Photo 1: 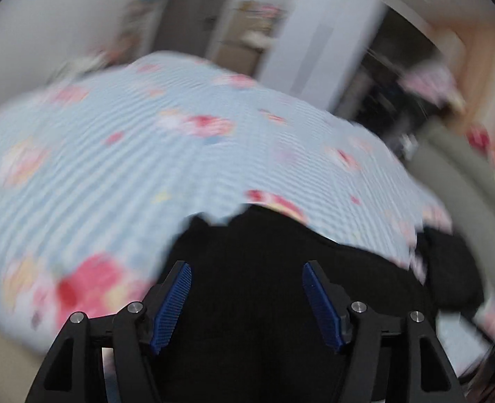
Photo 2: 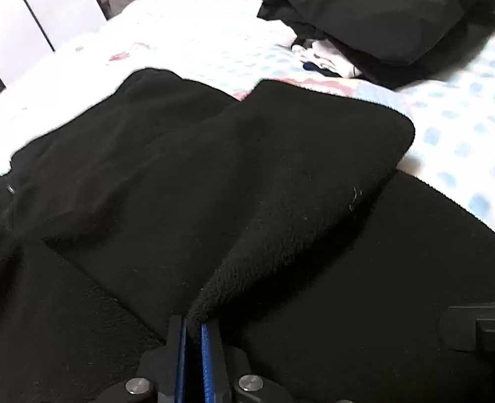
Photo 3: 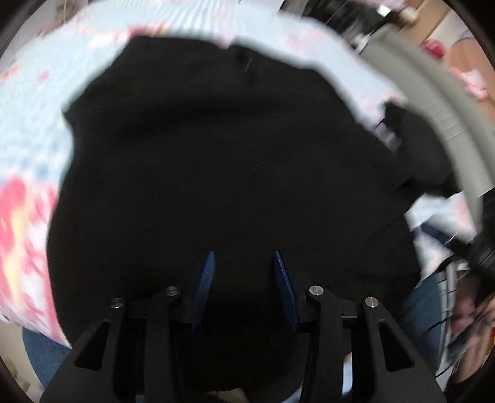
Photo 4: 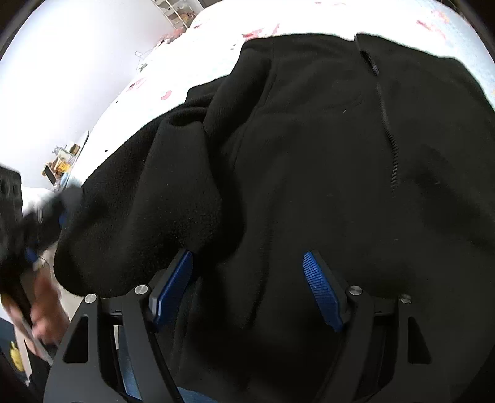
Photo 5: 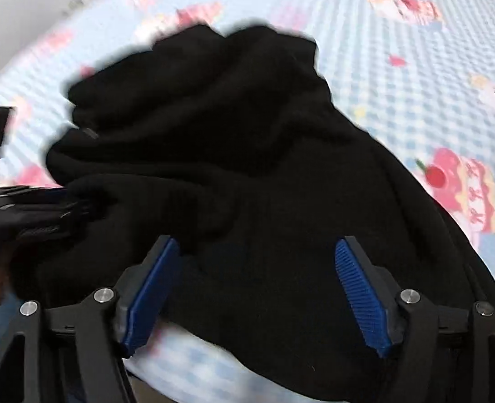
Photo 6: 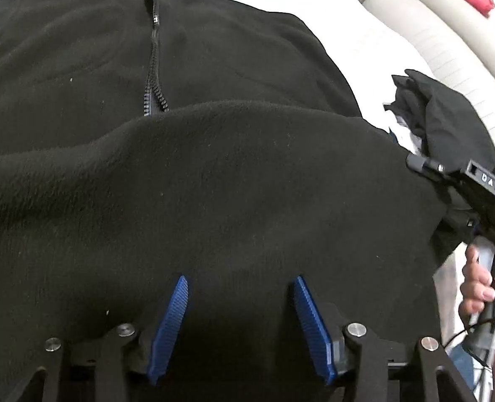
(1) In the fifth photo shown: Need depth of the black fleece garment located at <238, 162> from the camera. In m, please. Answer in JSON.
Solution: {"estimate_m": 0.3}
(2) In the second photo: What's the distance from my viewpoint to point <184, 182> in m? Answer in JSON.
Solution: {"estimate_m": 0.2}
